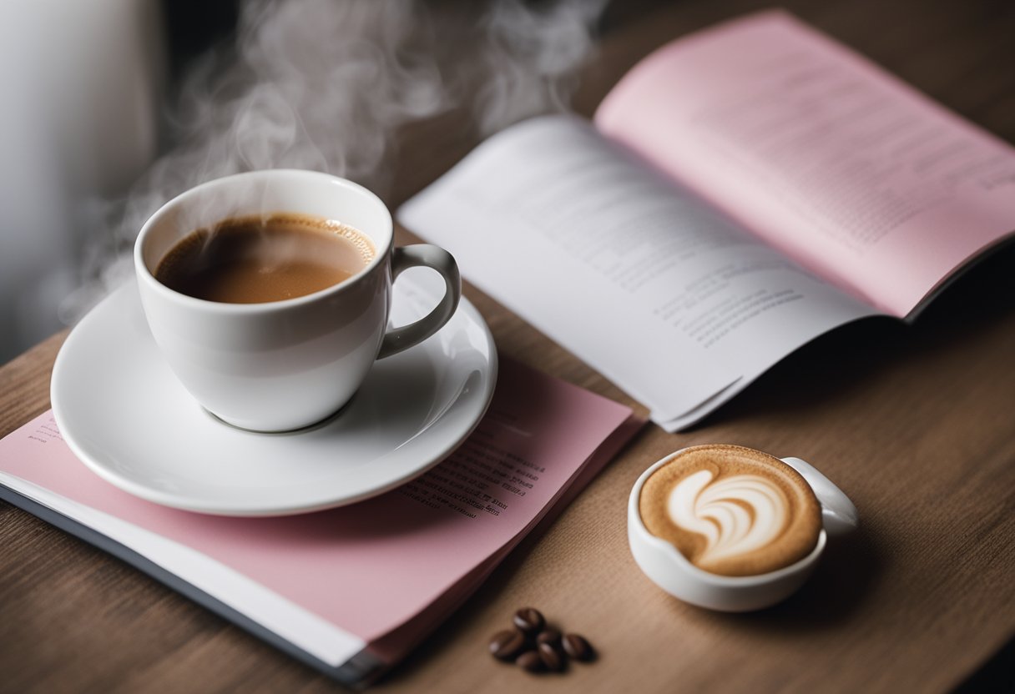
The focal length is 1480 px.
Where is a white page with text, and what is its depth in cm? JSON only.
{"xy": [623, 267], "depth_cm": 59.8}
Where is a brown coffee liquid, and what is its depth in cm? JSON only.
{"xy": [265, 258], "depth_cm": 52.2}
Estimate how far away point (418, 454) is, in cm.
48.4
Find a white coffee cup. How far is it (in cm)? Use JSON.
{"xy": [292, 331], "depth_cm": 46.7}
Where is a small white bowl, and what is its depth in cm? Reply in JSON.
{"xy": [734, 586], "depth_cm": 44.6}
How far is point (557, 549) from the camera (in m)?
0.493
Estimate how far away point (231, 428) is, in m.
0.502
